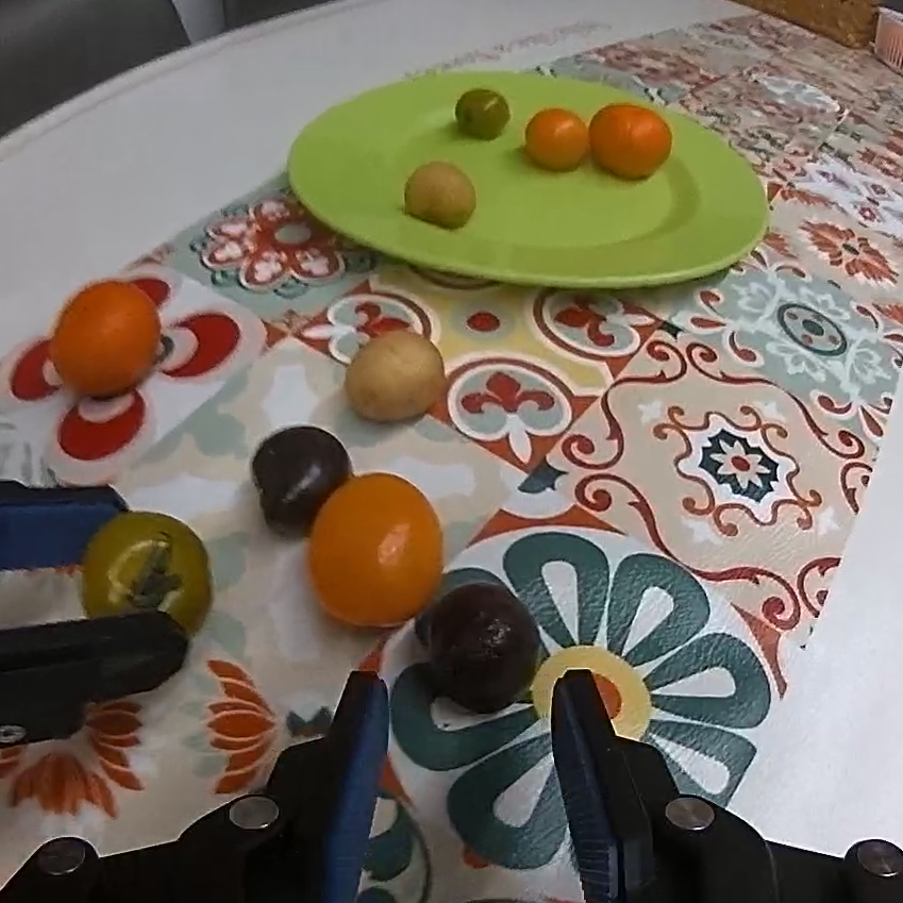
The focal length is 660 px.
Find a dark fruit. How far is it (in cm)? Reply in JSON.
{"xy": [298, 465], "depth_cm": 16.1}
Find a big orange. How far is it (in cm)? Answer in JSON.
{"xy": [374, 546], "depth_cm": 14.4}
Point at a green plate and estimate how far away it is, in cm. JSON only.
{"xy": [587, 230], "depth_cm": 25.2}
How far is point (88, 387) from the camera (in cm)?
18.6
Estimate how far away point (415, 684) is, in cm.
15.3
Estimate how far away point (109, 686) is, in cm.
10.1
